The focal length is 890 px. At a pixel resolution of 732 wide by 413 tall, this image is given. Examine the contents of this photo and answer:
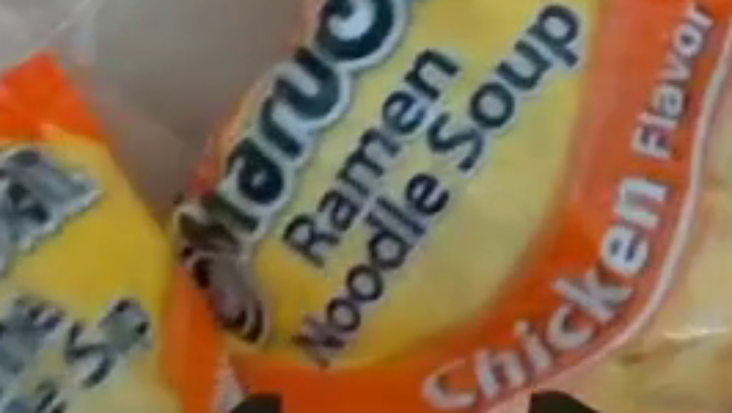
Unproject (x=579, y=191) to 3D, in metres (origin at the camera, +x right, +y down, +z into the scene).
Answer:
(0.029, -0.002, 0.125)

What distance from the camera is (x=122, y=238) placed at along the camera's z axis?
127 millimetres

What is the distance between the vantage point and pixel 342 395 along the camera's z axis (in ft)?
0.431

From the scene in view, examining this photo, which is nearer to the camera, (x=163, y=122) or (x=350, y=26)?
(x=350, y=26)

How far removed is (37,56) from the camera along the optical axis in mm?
153

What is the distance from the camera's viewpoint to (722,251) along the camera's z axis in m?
0.127

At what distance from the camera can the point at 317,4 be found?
0.440 ft

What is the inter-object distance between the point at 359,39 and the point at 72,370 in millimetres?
60

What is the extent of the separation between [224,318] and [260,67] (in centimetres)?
5.2

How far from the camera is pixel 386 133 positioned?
0.422ft

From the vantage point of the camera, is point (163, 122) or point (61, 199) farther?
point (163, 122)

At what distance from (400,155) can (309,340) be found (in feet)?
0.100

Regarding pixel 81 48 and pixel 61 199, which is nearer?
pixel 61 199

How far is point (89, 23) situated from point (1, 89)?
0.031m

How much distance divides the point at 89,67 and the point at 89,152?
3.6 centimetres

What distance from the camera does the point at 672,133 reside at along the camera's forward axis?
0.418 feet

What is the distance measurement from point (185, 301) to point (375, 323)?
29 millimetres

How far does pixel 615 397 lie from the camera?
5.00 inches

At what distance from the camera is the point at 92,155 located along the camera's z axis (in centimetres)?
13.2

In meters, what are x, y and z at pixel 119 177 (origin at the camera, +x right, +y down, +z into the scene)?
(-0.038, -0.004, 0.135)

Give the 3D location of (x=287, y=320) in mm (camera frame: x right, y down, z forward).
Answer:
(-12, 17, 133)
